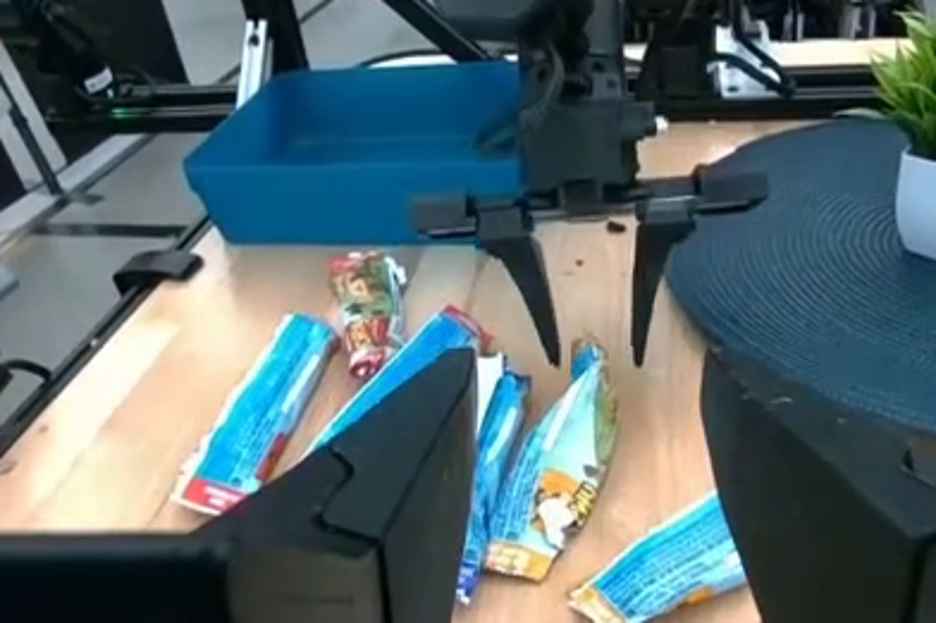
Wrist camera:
> Quick one: is the wrapper @ (552,480) under 0.71 inches wide? Reply YES or NO.
NO
> depth of the wrapper @ (552,480)
The distance from the camera to the wrapper @ (552,480) is 13.8 inches.
